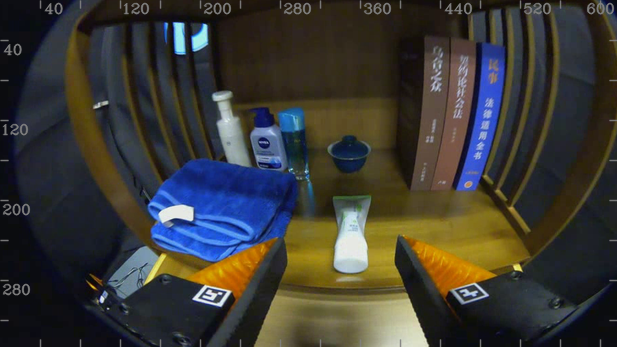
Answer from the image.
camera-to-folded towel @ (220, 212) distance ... 0.25 metres.
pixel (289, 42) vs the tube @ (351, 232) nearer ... The tube @ (351, 232).
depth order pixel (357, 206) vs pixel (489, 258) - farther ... Pixel (357, 206).
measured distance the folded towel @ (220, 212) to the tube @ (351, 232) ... 0.15 metres.
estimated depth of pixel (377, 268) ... 0.22 metres.
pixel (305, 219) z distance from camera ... 0.31 metres.
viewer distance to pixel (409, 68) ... 0.29 metres.
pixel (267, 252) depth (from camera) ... 0.13 metres.
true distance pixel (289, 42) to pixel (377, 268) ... 0.46 metres.
